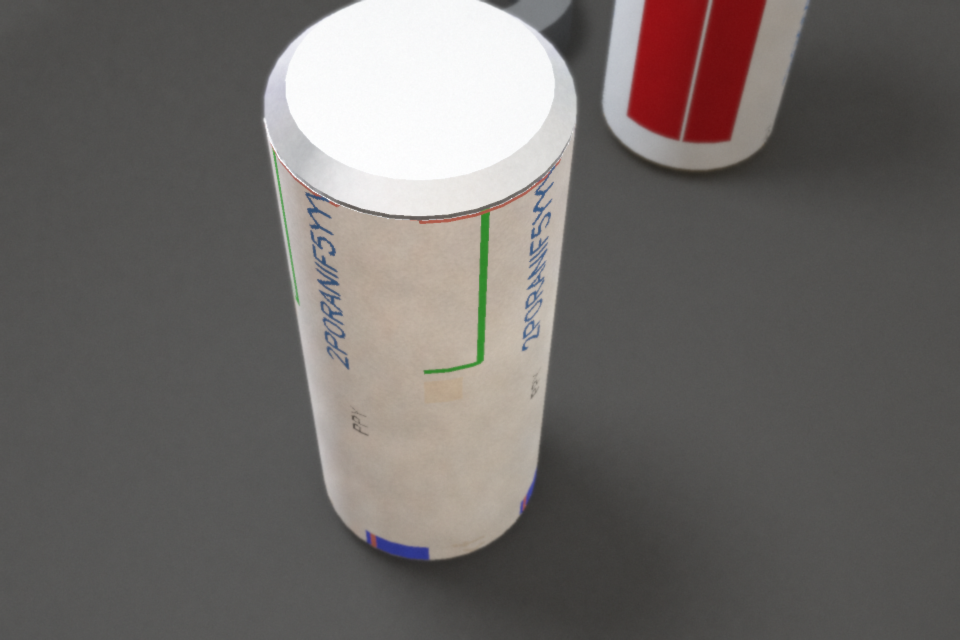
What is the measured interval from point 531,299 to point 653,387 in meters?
0.11

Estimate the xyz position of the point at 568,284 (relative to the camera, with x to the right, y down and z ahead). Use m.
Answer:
(0.025, -0.010, 0.355)

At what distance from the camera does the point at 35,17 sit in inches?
16.39

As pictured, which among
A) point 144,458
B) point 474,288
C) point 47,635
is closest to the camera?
point 474,288

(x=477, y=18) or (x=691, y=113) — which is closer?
(x=477, y=18)

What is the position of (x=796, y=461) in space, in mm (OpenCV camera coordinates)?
(81, 36, 323)

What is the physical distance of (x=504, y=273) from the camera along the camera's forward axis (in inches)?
8.56

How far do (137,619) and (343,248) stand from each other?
13.1 cm

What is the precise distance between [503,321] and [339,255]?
0.04 m

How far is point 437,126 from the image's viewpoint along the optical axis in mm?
204

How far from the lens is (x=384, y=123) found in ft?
0.67

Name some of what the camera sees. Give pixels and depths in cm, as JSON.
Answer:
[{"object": "can", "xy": [424, 259], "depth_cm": 20.7}]

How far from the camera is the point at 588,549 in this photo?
307 millimetres

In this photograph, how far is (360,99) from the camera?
0.21 m

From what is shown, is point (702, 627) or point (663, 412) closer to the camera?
point (702, 627)

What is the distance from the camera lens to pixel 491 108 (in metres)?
0.21

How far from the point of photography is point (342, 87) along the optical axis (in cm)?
20.9
